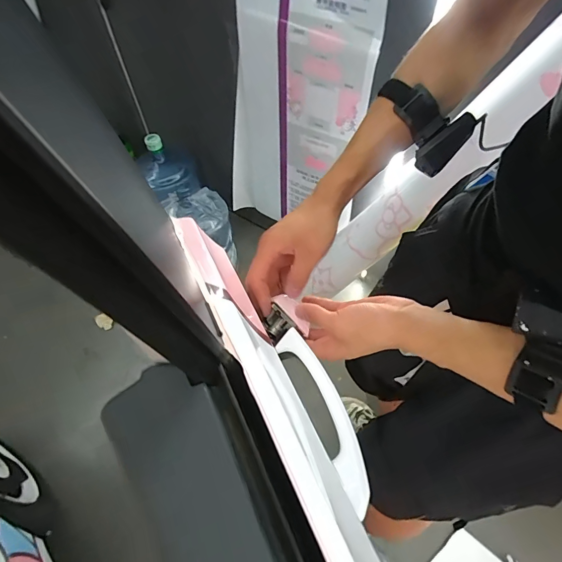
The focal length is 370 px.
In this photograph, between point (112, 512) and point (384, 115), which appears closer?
point (384, 115)

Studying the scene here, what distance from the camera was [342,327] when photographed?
0.38 metres

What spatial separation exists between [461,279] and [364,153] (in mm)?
172

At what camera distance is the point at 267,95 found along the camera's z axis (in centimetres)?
135.7

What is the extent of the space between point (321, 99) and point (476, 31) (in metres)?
0.72

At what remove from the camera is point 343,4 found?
2.835ft

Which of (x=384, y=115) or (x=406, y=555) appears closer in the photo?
(x=384, y=115)

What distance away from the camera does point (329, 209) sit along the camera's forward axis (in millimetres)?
415

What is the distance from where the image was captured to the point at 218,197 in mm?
1367

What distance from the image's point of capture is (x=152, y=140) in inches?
53.54

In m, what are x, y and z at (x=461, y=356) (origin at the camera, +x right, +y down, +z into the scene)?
(0.159, 0.067, 0.328)

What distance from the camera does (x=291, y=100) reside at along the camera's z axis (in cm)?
110.4

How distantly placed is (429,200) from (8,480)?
4.273 feet

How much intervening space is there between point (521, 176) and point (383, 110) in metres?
0.15

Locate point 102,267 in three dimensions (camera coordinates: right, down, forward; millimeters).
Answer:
(-67, -5, 139)

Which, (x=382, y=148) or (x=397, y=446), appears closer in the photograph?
(x=382, y=148)

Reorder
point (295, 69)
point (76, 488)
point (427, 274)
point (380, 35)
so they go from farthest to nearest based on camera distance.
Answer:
1. point (76, 488)
2. point (295, 69)
3. point (380, 35)
4. point (427, 274)

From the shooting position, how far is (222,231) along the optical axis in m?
1.37

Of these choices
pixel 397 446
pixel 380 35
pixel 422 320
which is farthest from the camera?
pixel 380 35

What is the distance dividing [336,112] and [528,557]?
4.458 ft

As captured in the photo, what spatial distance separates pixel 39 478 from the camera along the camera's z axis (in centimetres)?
115.3

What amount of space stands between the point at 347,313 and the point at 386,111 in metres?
0.22

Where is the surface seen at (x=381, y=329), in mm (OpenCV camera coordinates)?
(101, 48, 372)
